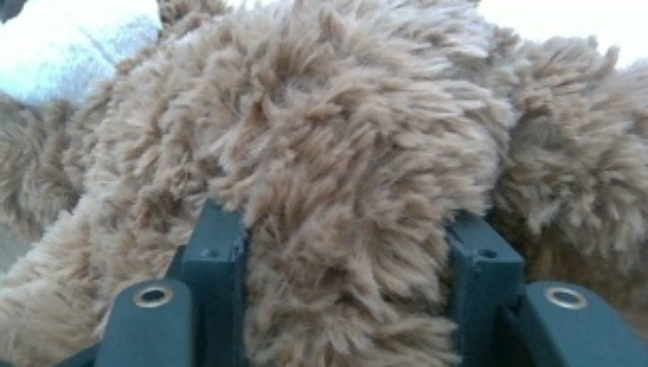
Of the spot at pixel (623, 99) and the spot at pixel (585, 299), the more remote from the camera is the spot at pixel (623, 99).
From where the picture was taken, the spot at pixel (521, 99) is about 97 mm away.
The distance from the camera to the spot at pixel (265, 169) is 86 mm.
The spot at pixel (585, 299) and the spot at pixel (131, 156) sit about 90 mm from each other.
